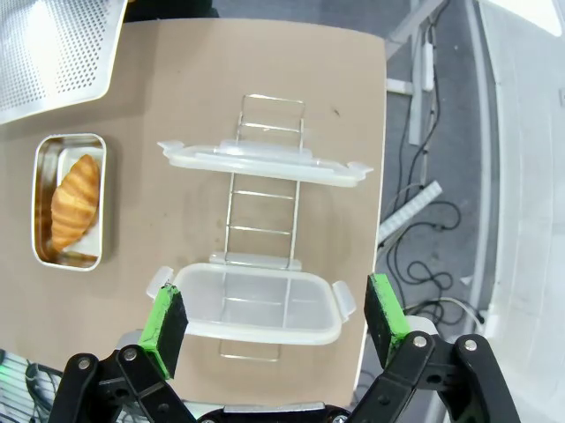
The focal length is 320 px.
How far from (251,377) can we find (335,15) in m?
1.619

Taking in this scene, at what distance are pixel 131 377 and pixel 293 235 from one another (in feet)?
1.198

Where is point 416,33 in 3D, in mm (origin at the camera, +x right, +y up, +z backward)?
(741, 1047, -1514)

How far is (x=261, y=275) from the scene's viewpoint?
0.405m

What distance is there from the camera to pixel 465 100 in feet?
4.997

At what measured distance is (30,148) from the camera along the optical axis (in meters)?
0.420

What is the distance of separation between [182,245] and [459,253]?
1.533 meters

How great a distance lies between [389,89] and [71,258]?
1.574 metres

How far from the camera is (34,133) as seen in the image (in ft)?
1.380

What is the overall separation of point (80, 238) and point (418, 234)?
4.876ft

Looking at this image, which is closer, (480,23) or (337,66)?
(337,66)

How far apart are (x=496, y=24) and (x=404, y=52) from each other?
64.3 cm

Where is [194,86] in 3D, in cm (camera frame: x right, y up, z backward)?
(-13.6, 19.3, -43.5)

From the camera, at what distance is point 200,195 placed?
433mm

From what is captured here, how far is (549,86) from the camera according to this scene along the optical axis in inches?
41.10

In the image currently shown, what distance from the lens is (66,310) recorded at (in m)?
0.420

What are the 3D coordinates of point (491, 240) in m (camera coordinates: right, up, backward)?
(1.135, -0.127, -1.521)

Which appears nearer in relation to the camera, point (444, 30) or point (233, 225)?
point (233, 225)

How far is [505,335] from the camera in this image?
54.22 inches

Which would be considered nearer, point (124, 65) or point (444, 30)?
point (124, 65)

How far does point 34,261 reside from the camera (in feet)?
1.375
